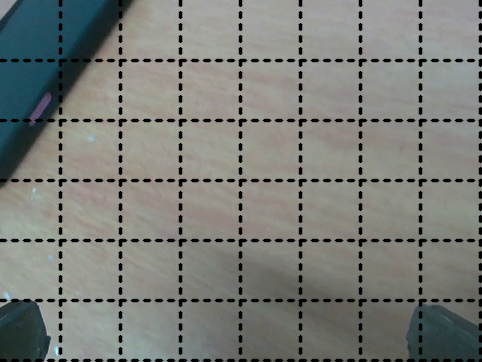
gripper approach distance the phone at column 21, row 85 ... 5.6 inches.
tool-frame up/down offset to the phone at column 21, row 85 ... Up by 1.1 inches.
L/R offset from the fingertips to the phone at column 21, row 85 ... Left by 4.3 inches.
